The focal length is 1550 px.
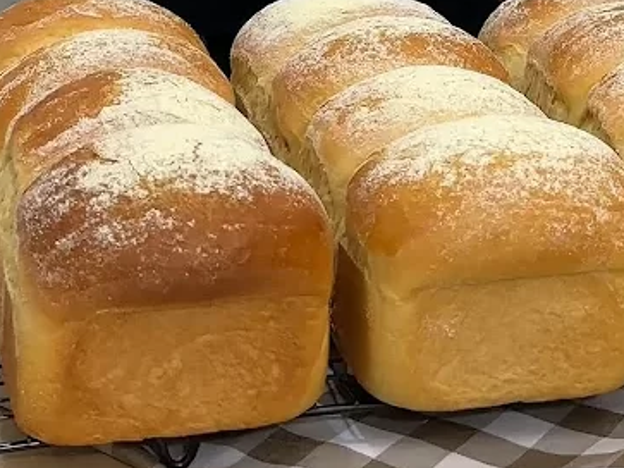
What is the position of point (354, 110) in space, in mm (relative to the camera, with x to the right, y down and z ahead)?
(25, -72, 912)

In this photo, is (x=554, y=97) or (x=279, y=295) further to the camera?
(x=554, y=97)

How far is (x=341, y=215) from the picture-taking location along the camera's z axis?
2.85 feet

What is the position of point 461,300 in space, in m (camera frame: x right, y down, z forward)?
(0.08, 0.03, 0.79)

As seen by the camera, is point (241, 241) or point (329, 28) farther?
point (329, 28)

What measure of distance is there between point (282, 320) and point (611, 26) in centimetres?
39

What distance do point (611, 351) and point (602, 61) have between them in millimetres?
269

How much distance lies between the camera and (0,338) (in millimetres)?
828

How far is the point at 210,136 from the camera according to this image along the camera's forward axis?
0.82 metres

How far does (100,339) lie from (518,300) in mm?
213

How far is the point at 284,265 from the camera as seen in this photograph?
2.50 feet

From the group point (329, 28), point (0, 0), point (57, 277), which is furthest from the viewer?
point (0, 0)

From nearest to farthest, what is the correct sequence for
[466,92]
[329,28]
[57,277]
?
[57,277] < [466,92] < [329,28]

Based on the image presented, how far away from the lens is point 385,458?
0.78 metres

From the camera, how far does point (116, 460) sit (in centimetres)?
80

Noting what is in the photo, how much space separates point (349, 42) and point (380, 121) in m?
0.13

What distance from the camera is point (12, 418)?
0.82 meters

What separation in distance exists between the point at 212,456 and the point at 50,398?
87mm

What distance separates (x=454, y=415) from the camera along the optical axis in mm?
827

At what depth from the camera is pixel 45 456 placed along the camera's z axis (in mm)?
805

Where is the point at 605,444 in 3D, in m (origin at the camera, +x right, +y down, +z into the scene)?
(0.15, 0.11, 0.79)

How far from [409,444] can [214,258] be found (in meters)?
0.14

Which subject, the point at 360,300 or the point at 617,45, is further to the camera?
the point at 617,45
